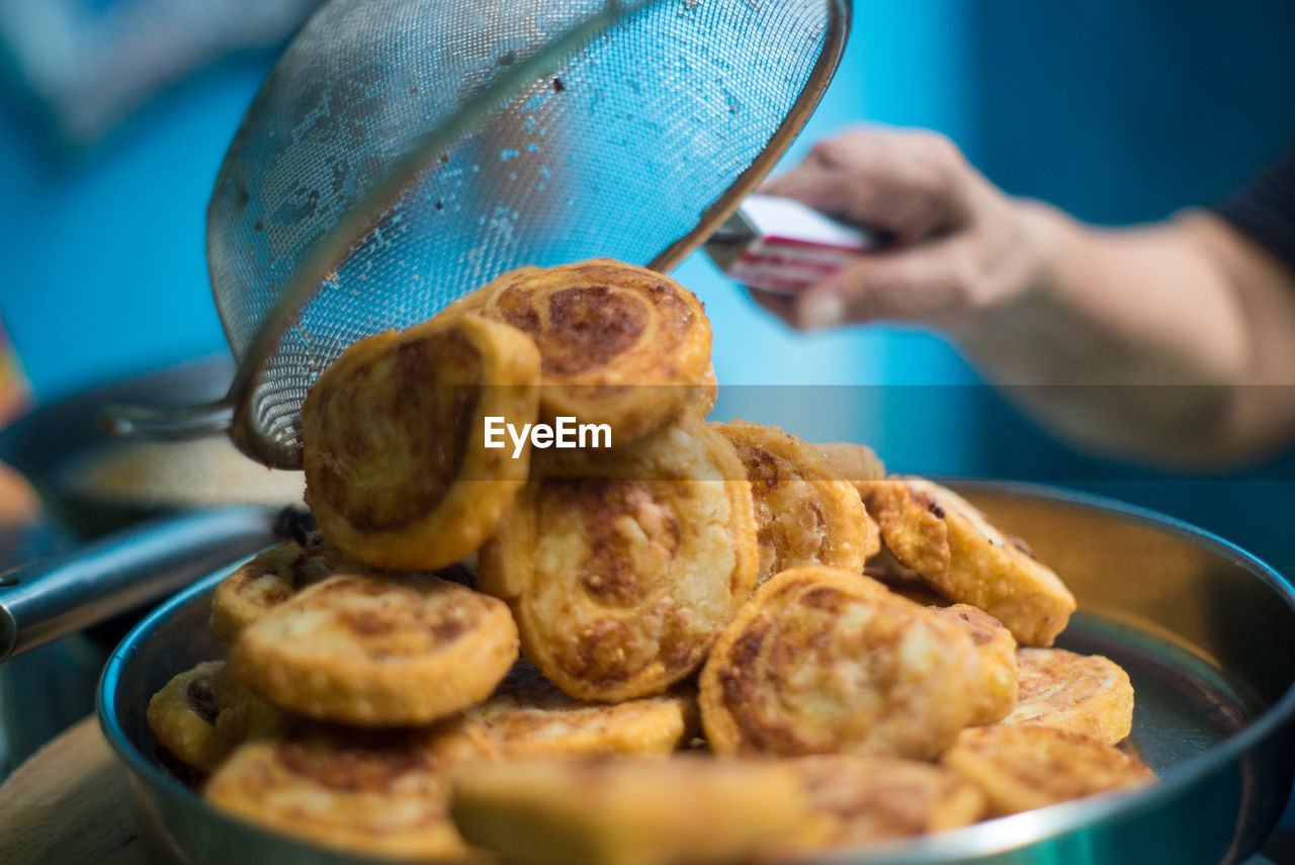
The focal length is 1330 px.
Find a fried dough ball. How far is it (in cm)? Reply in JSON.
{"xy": [625, 563], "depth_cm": 31.6}
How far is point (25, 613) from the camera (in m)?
0.331
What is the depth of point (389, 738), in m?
0.281
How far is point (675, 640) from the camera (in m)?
0.316
